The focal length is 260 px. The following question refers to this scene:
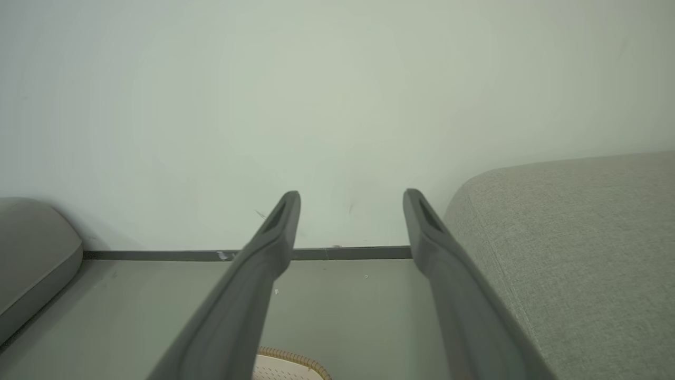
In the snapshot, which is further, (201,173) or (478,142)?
(201,173)

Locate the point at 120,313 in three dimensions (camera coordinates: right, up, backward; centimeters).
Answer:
(-63.3, -36.0, -72.5)

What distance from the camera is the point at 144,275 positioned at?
0.843 metres

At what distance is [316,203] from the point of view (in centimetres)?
65.3

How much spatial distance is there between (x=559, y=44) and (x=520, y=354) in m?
0.528

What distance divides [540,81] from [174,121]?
2.398 ft

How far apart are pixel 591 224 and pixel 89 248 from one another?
1.394m

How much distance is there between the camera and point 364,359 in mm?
515

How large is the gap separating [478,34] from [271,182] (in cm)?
50.8

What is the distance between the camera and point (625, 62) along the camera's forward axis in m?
0.383

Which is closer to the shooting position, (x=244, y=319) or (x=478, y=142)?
(x=244, y=319)

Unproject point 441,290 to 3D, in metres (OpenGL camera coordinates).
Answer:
(0.029, -0.028, -0.072)

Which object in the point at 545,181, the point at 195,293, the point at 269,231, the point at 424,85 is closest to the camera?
the point at 269,231

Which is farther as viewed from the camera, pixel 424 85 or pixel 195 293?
pixel 195 293

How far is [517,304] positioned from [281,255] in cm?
25.4

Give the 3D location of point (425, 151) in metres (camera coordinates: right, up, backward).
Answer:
(0.179, 0.076, -0.530)

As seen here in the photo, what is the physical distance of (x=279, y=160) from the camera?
23.50 inches

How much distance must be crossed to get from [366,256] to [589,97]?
578mm

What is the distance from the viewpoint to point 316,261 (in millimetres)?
764

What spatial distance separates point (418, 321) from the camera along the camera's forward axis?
0.560 m

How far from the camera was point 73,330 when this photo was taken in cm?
69.5

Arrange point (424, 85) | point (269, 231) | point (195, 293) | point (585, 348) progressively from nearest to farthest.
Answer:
point (269, 231)
point (585, 348)
point (424, 85)
point (195, 293)

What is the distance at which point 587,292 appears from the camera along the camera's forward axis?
210mm
